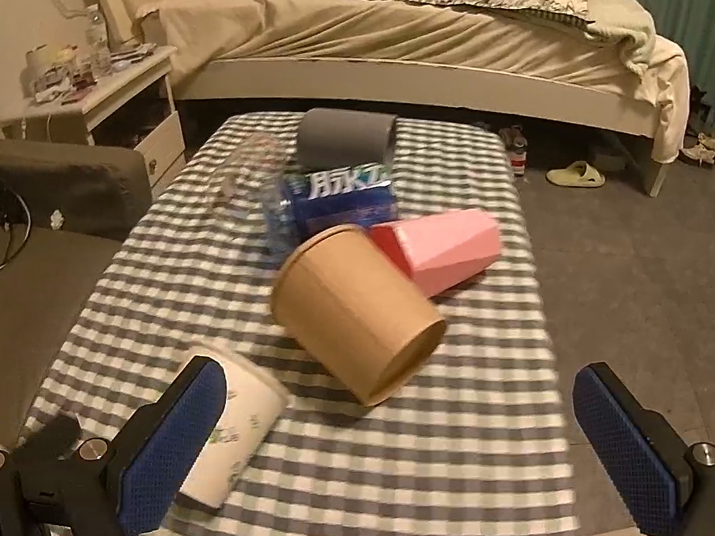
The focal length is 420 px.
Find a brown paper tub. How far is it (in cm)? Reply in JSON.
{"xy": [346, 304], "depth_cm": 23.3}
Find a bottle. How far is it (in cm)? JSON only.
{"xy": [98, 32], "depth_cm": 78.3}
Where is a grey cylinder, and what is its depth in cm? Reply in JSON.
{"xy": [332, 139], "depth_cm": 42.1}
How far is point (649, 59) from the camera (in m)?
1.126
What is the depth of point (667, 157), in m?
1.308
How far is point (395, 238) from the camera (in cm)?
29.6
